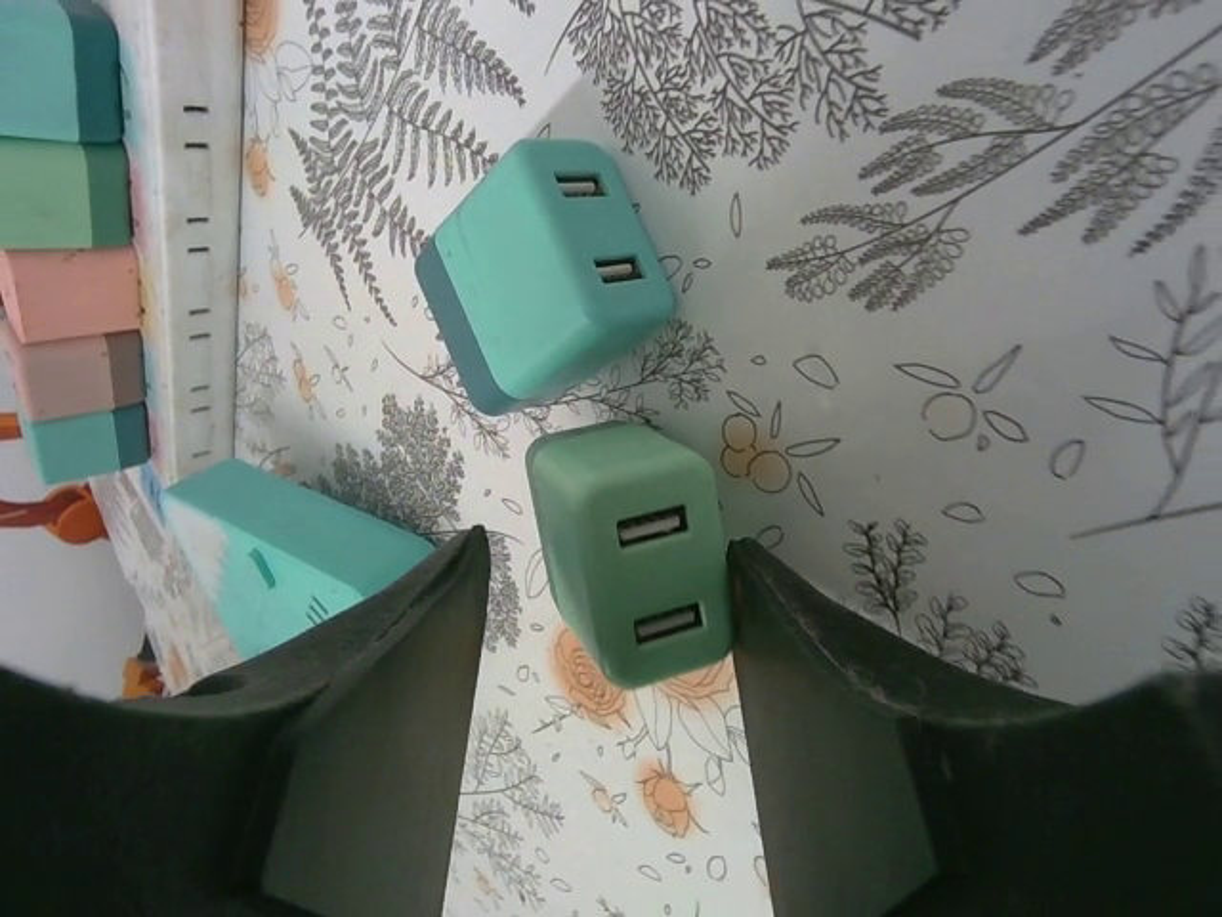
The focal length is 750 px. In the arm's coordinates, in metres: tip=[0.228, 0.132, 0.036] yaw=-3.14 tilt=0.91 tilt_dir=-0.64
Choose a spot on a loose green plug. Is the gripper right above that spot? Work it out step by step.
Loose green plug: at (631, 554)
Spot straight below the gripper: (606, 552)
Error right in the picture ≈ 0.014 m
Error up in the picture ≈ 0.008 m
Picture right, in the arm's axes = (cos(yaw), sin(yaw)) = (cos(-3.14), sin(-3.14)) = (-1.000, -0.002)
Picture up, in the arm's axes = (-sin(yaw), cos(yaw)) = (0.002, -1.000)
Move = error right · picture right + error up · picture up = 0.014 · (-1.000, -0.002) + 0.008 · (0.002, -1.000) = (-0.014, -0.008) m
Target = tip + move = (0.228, 0.132) + (-0.014, -0.008) = (0.214, 0.124) m
Distance to move = √((-0.014)² + (-0.008)²) = 0.016 m
Lined up (within 0.02 m)? 0.016 < 0.02, so yes
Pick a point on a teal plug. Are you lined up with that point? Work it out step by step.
Teal plug: at (545, 268)
Spot straight below the gripper: (606, 552)
Error right in the picture ≈ -0.013 m
Error up in the picture ≈ 0.054 m
Picture right, in the arm's axes = (cos(yaw), sin(yaw)) = (cos(-3.14), sin(-3.14)) = (-1.000, -0.002)
Picture up, in the arm's axes = (-sin(yaw), cos(yaw)) = (0.002, -1.000)
Move = error right · picture right + error up · picture up = -0.013 · (-1.000, -0.002) + 0.054 · (0.002, -1.000) = (0.013, -0.054) m
Target = tip + move = (0.228, 0.132) + (0.013, -0.054) = (0.241, 0.078) m
Distance to move = √(0.013² + (-0.054)²) = 0.056 m
Lined up (within 0.02 m)? 0.056 ≥ 0.02, so no
